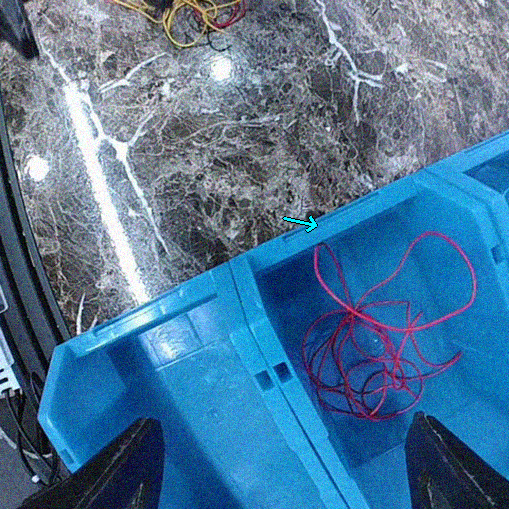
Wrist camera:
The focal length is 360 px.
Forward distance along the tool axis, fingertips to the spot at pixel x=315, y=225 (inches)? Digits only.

6.5

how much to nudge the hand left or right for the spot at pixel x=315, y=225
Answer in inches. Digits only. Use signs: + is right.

0.8

